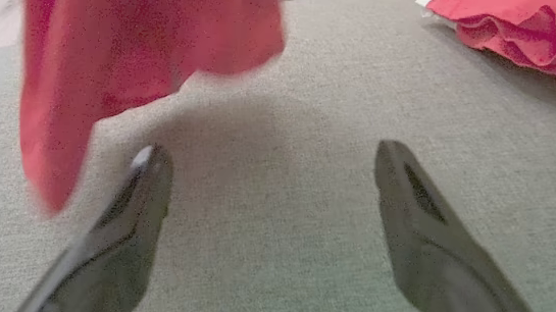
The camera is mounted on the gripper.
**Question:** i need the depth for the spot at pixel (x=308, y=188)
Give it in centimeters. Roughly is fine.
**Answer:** 24 centimeters

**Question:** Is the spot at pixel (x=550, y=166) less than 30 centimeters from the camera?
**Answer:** yes

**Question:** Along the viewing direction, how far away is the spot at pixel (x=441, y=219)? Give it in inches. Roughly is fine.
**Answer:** 3 inches

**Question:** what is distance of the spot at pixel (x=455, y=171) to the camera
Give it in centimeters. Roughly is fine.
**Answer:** 24 centimeters

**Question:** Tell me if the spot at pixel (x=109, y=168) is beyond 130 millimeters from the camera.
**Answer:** yes

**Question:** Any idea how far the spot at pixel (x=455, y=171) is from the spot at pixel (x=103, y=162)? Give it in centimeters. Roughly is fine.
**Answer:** 18 centimeters

